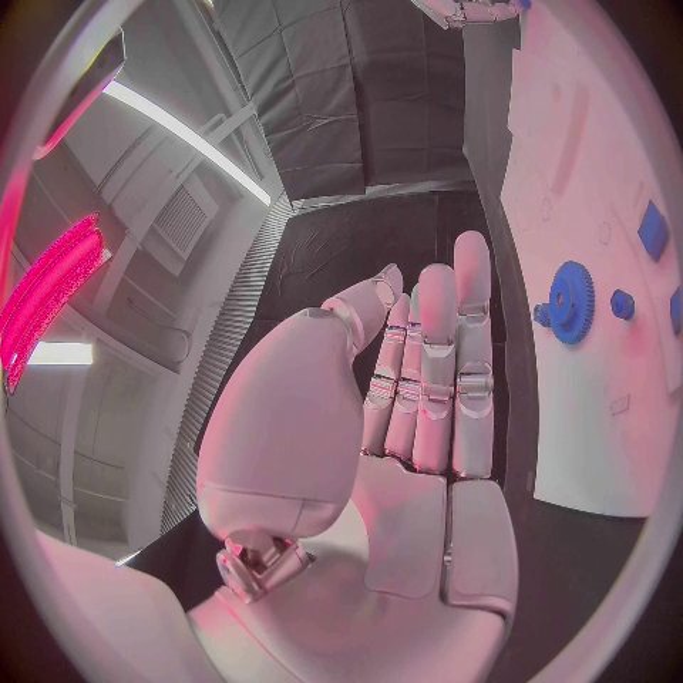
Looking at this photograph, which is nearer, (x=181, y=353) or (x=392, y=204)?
(x=392, y=204)

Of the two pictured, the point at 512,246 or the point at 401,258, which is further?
the point at 401,258

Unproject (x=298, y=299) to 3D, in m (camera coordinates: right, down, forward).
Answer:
(-0.264, -0.198, 1.072)

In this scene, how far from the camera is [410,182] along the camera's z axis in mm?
996

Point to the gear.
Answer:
(569,299)

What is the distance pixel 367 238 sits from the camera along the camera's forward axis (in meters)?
1.018

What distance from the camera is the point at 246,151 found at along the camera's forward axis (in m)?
1.697

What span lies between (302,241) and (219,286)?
0.948 m

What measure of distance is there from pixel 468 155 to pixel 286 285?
1051mm

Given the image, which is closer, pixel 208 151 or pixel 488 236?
pixel 488 236

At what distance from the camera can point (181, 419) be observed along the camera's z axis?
1.150 m

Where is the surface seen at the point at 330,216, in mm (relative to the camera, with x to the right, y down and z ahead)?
(-94, -678, 1203)

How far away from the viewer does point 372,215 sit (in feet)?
3.497

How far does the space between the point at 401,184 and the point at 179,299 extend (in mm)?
1976

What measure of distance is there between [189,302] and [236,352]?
854 millimetres

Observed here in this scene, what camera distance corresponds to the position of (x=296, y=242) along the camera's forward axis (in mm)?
1256

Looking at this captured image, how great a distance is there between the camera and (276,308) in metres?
1.122

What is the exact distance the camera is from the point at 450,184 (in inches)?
36.39
